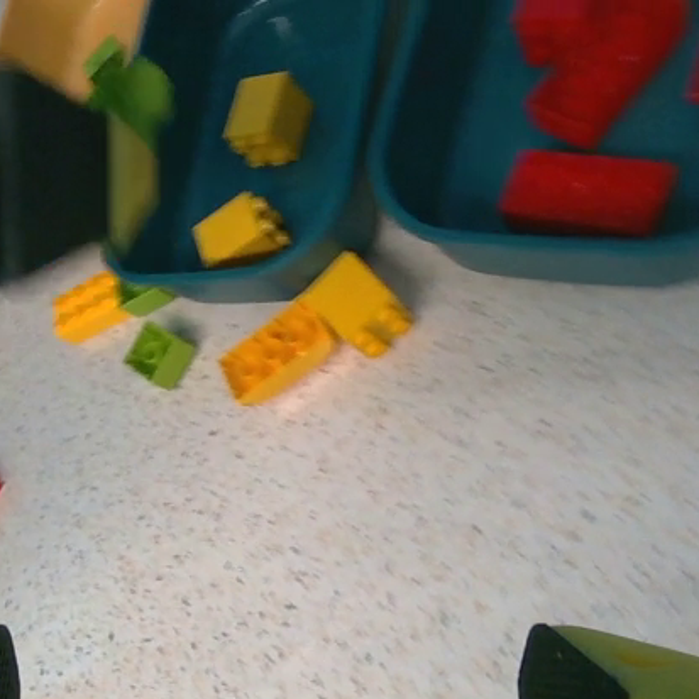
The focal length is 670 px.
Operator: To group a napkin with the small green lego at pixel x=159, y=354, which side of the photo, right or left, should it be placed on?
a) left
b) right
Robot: a
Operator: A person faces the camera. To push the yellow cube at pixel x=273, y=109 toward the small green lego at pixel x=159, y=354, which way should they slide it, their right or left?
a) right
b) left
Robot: a
